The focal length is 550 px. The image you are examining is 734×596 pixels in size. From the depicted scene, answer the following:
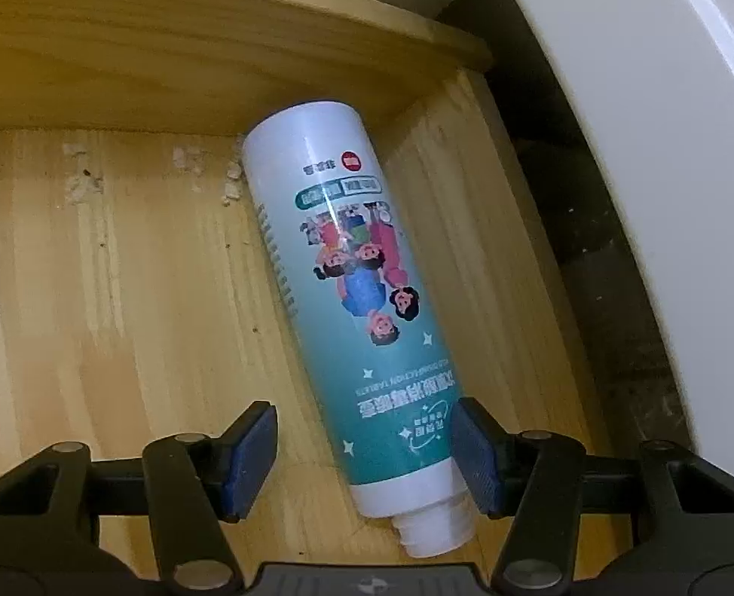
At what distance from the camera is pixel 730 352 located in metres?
0.09

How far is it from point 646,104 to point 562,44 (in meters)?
0.02

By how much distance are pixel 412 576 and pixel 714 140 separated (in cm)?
8.9

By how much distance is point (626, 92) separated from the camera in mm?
98

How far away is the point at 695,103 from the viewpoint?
8.7cm

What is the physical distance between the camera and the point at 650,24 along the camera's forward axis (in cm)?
9.1

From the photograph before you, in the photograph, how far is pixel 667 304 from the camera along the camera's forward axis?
9.8cm

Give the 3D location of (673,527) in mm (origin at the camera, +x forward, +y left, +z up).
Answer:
(62, -41, -31)

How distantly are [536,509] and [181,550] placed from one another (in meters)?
0.05

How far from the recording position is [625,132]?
10.0cm

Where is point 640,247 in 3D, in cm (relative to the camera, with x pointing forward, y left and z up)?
(10.1, -5.4, 1.0)

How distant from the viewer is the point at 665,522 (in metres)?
0.06

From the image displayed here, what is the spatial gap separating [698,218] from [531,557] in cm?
6.9

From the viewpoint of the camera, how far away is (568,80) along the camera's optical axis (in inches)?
4.25

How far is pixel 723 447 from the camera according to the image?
9.0 centimetres

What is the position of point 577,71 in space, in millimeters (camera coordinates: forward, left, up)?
(106, -45, 48)
